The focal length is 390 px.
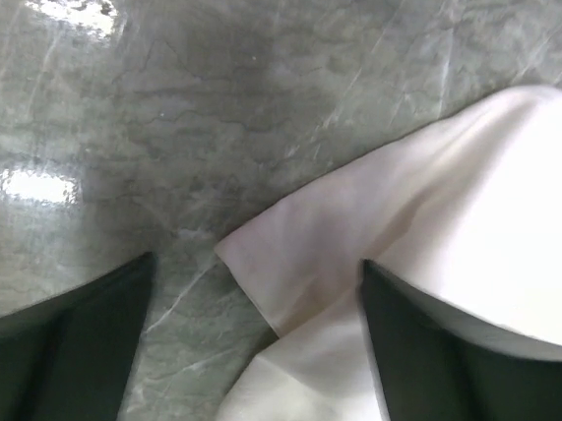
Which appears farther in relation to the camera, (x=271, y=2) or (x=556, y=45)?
(x=556, y=45)

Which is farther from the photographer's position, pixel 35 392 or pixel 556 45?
pixel 556 45

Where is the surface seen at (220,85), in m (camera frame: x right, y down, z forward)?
(-0.021, -0.043, 0.133)

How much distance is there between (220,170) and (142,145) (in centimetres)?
2.9

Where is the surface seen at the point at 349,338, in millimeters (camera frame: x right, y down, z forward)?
(28, 53, 157)

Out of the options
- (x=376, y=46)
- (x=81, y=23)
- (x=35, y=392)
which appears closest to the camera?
(x=35, y=392)

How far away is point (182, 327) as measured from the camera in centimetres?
16.5

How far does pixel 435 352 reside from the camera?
3.21 inches

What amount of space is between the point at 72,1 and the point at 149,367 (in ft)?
0.470

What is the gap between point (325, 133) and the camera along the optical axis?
5.88 inches

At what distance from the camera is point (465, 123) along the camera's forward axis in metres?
0.163

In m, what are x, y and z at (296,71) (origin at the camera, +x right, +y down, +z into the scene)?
(0.006, -0.050, 0.138)

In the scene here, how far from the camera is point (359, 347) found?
15.8 cm

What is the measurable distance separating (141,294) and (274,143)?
0.073 metres

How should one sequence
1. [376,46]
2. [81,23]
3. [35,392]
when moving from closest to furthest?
1. [35,392]
2. [81,23]
3. [376,46]

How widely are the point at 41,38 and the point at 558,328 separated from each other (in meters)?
0.281

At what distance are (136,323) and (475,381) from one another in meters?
0.106

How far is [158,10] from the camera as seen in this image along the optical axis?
121 mm

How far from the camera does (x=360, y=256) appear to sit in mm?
174

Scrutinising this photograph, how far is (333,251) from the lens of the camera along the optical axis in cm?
16.9

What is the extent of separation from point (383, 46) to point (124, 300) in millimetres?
126

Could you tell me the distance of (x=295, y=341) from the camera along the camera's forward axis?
0.162m
